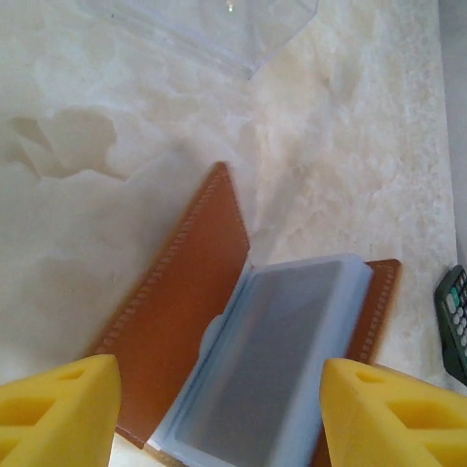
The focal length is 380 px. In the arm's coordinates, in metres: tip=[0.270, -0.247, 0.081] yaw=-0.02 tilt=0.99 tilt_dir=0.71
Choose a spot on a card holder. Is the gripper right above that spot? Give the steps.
Card holder: at (176, 311)
Going straight down, the gripper lands at: (125, 356)
Gap right in the image ≈ 0.022 m
Gap up in the image ≈ 0.013 m
Image right, in the arm's axes = (cos(yaw), sin(yaw)) = (cos(-0.02), sin(-0.02)) = (1.000, -0.020)
Image up, in the arm's axes = (-sin(yaw), cos(yaw)) = (0.020, 1.000)
Move = gap right × image right + gap up × image up = 0.022 × (1.000, -0.020) + 0.013 × (0.020, 1.000) = (0.022, 0.013) m
Target = tip + move = (0.270, -0.247) + (0.022, 0.013) = (0.292, -0.234) m
Distance to move = √(0.022² + 0.013²) = 0.026 m
Lined up (within 0.02 m)? 0.026 ≥ 0.02, so no
